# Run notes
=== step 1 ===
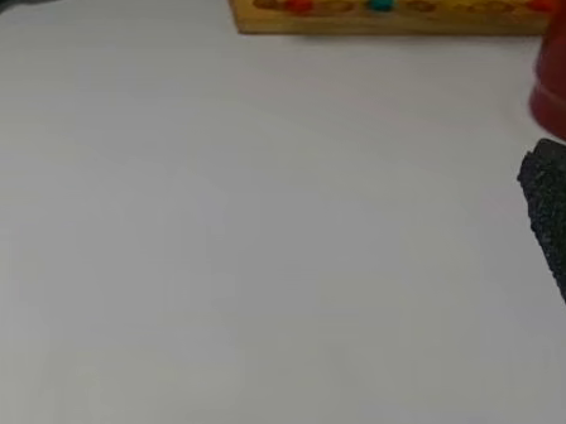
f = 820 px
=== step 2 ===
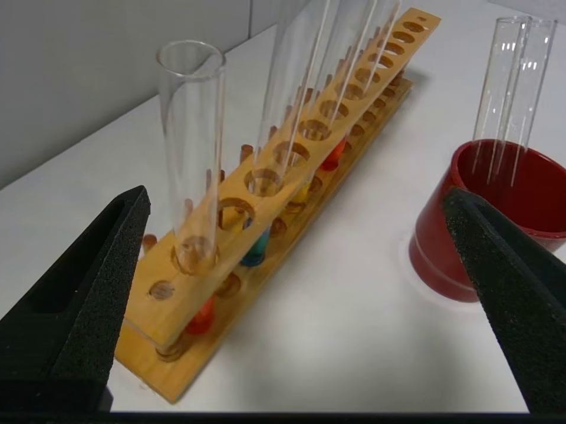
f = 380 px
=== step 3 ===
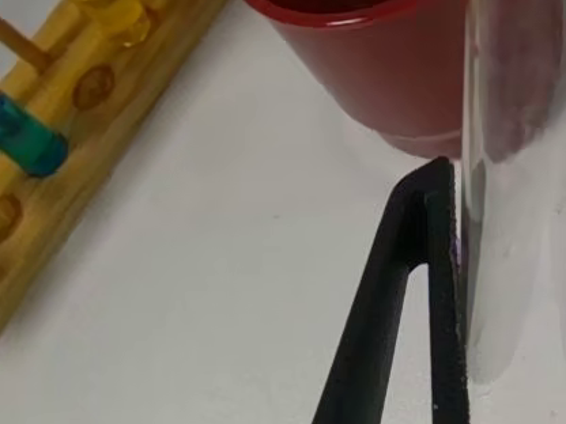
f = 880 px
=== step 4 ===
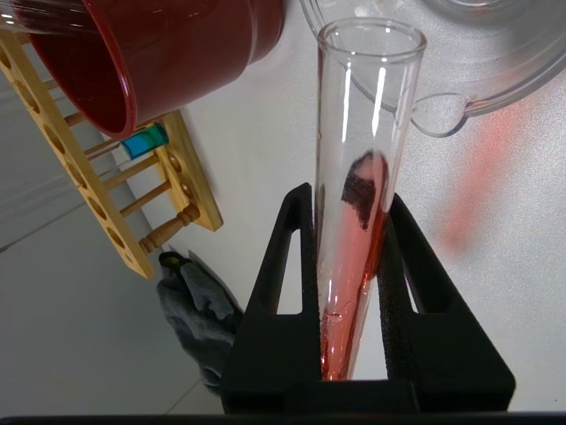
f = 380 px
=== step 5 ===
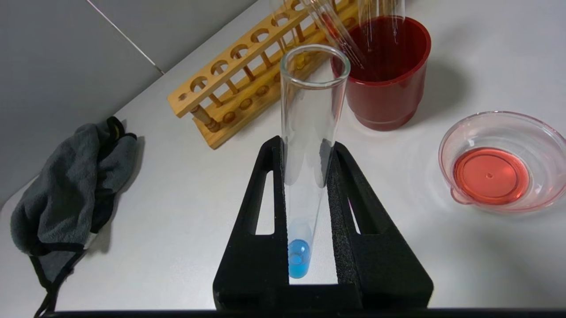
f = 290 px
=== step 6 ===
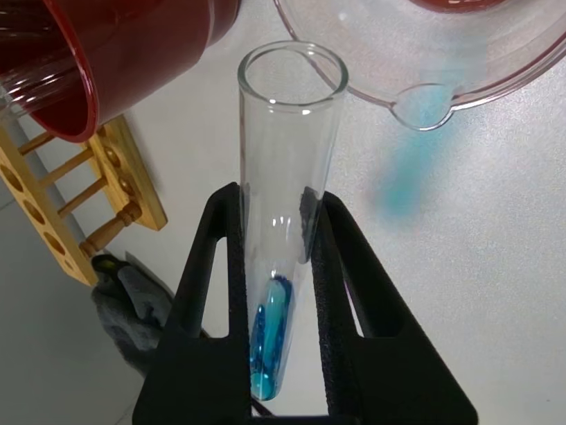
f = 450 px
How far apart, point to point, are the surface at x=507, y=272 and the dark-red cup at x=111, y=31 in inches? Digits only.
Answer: 7.5
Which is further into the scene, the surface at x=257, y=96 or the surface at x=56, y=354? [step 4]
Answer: surface at x=56, y=354
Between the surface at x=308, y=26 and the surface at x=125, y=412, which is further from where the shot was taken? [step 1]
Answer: surface at x=308, y=26
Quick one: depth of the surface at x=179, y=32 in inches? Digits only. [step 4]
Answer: 5.6
